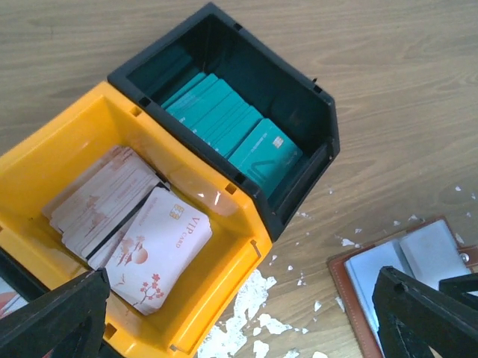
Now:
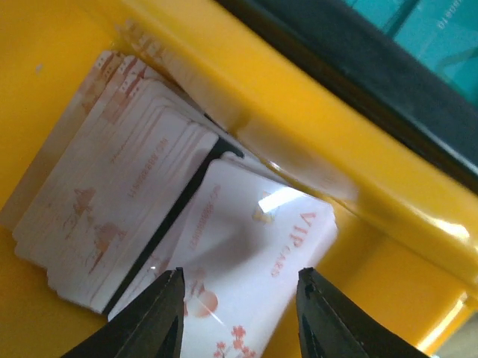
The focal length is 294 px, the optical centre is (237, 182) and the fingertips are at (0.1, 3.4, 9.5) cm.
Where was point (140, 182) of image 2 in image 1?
[121, 195]
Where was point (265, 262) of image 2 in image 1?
[173, 239]
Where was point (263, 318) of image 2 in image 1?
[169, 272]
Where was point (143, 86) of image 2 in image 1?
[131, 158]
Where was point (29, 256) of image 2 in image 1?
[56, 225]
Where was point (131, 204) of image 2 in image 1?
[115, 205]
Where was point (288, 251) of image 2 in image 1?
[185, 235]
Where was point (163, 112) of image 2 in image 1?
[137, 168]
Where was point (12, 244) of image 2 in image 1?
[48, 220]
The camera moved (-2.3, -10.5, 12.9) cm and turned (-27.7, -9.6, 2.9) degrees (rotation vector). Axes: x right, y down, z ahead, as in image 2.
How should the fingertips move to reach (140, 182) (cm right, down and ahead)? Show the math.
In image 1: (121, 195)
Lens distortion: small
Without the rotation = (121, 195) rotated by (27.7, 9.6, -2.9) degrees = (165, 52)
Shift in y = 52 - 182 = -130 px
Pixels from centre = 52 - 182 = -130 px
Depth = (focal length · move down - pixels from centre · move ahead) / shift = (294 · (-10.5) - (-130) · 12.9) / (-130) = (-3087 - (-1677)) / (-130) = -1410 / (-130) = 10.8 cm
Right of the camera = (x - centre x) · depth / focal length = (140 - 237) · 10.8 / 294 = -3.6 cm
Down from the camera = (y - centre y) · depth / focal length = (182 - 182) · 10.8 / 294 = 0.0 cm
From the fingertips = (right, down, depth) - fingertips = (-3.6, 0.0, 10.8) - (0.1, 3.4, 9.5) = (-3.7, -3.4, 1.3) cm
Between the fingers? no
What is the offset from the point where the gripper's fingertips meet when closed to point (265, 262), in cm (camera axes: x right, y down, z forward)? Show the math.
In image 1: (173, 239)
Lens distortion: small
Without the rotation = (173, 239) rotated by (27.7, 9.6, -2.9) degrees = (223, 96)
Shift in y = 96 - 262 = -166 px
Pixels from centre = 96 - 182 = -86 px
Depth = (focal length · move down - pixels from centre · move ahead) / shift = (294 · (-10.5) - (-86) · 12.9) / (-166) = (-3087 - (-1109.4)) / (-166) = -1977.6 / (-166) = 11.9 cm
Right of the camera = (x - centre x) · depth / focal length = (265 - 237) · 11.9 / 294 = 1.1 cm
Down from the camera = (y - centre y) · depth / focal length = (262 - 182) · 11.9 / 294 = 3.2 cm
From the fingertips = (right, down, depth) - fingertips = (1.1, 3.2, 11.9) - (0.1, 3.4, 9.5) = (1.0, -0.2, 2.4) cm
Between the fingers? no
